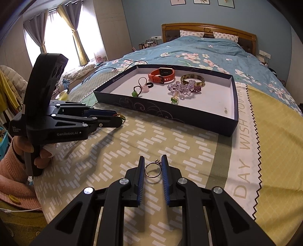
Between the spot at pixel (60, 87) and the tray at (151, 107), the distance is 83 inches.
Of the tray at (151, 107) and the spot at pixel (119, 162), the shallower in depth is the spot at pixel (119, 162).
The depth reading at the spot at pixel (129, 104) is 8 inches.
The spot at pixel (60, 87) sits 56 inches from the camera.
